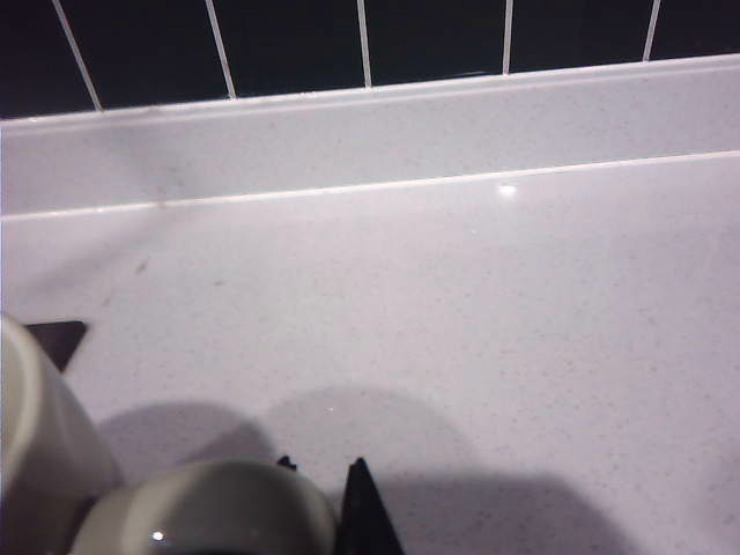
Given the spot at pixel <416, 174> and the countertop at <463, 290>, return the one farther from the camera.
the spot at pixel <416, 174>
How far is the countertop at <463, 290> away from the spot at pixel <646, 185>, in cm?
approximately 14.2 cm
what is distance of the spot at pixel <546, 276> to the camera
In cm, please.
approximately 24.3 cm
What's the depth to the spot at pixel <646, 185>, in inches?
approximately 11.8 in
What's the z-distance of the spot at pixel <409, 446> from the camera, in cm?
approximately 17.7 cm
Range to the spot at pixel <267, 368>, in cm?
approximately 21.1 cm
